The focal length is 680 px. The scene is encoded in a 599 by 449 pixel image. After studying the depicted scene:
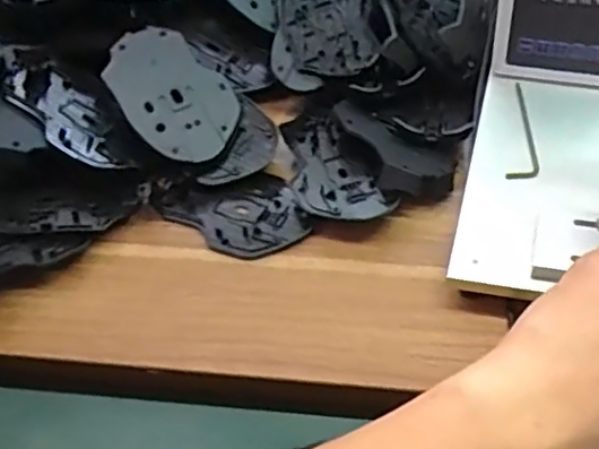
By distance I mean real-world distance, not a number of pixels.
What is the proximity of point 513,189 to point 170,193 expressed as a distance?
237mm

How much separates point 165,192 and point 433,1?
0.968ft

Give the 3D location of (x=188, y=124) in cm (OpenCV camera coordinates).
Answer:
(-7.6, -6.9, 51.0)

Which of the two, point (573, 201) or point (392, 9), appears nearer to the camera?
point (573, 201)

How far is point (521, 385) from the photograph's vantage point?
10.28 inches

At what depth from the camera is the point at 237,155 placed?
1.668ft

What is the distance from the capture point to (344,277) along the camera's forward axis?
0.443 metres

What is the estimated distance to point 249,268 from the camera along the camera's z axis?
1.486 feet

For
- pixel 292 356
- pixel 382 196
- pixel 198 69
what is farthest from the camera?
pixel 198 69

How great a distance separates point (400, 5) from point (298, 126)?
12.3cm

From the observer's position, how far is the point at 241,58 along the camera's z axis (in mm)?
581

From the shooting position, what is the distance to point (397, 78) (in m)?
0.523

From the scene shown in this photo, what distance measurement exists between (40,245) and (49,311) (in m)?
0.045

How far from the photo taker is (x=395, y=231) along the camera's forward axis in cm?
46.3

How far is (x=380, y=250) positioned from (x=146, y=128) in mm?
187

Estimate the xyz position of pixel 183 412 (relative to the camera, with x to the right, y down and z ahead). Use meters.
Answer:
(-0.066, 0.109, 0.398)

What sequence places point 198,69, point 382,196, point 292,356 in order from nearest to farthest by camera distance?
point 292,356, point 382,196, point 198,69

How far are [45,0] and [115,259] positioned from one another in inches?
8.43

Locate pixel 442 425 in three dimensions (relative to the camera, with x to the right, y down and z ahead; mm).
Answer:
(57, 81, 261)

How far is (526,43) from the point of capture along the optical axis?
50.7cm

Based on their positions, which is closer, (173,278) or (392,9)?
(173,278)

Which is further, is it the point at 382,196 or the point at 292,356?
the point at 382,196

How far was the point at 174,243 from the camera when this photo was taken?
0.466m
